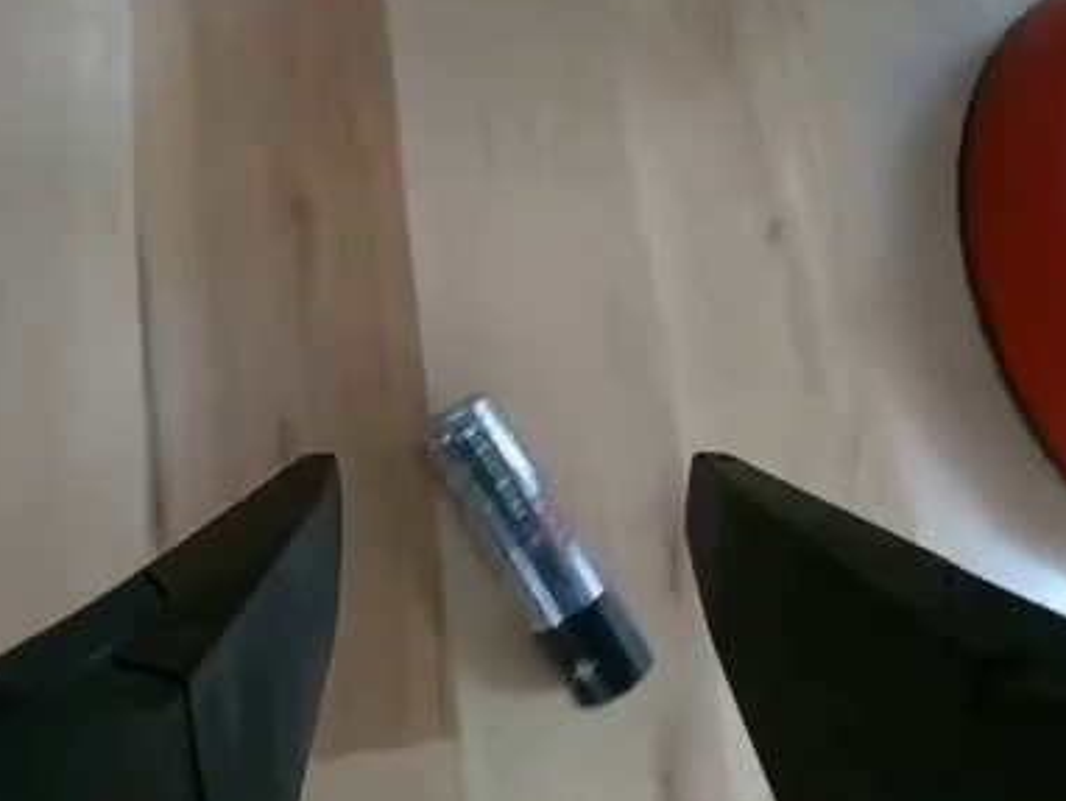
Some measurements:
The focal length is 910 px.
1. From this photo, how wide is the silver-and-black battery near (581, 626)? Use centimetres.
1.2 centimetres
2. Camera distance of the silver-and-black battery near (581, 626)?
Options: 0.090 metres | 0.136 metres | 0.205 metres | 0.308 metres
0.136 metres
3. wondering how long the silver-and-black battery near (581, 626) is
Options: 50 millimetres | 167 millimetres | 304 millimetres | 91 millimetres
50 millimetres
